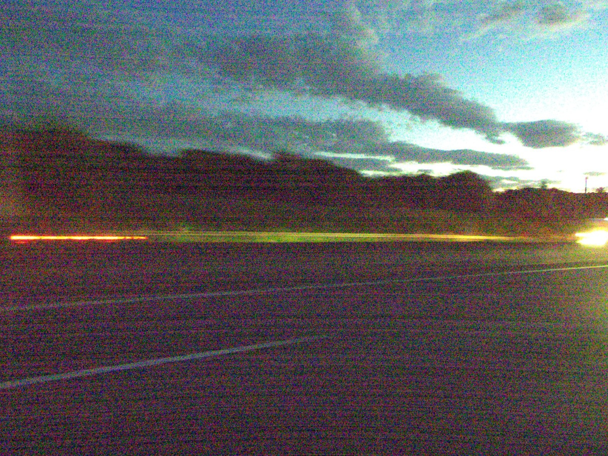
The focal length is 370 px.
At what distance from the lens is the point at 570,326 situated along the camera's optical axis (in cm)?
576

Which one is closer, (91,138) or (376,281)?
(376,281)

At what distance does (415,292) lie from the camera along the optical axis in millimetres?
8727

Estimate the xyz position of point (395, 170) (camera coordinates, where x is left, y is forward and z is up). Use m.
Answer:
(-13.83, 55.94, 8.38)

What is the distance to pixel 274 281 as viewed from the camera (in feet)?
32.4

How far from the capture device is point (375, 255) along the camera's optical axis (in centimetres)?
1186

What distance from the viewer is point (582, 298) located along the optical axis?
27.1ft

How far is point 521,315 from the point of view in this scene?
6414 mm

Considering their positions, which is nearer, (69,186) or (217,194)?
(69,186)

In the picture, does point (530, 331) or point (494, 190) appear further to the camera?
point (494, 190)

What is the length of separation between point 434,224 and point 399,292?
1555 inches

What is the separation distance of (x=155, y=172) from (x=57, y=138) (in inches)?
331

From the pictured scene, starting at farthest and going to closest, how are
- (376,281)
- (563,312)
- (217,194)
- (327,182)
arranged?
(327,182), (217,194), (376,281), (563,312)

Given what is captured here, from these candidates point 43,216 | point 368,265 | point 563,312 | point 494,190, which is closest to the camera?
point 563,312

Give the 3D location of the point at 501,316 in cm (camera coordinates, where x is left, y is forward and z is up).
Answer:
(-344, 633, -149)

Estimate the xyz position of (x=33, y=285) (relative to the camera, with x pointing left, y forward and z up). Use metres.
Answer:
(5.28, 7.60, -1.09)

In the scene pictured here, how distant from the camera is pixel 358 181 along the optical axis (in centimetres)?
4846

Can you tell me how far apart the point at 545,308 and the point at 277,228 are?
28.7 meters

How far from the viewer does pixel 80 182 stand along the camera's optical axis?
30.3 meters

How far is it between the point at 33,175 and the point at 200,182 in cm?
1446

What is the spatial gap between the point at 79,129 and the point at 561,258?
35.1 meters

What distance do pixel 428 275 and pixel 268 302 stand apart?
6.47m

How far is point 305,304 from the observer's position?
7.20 meters
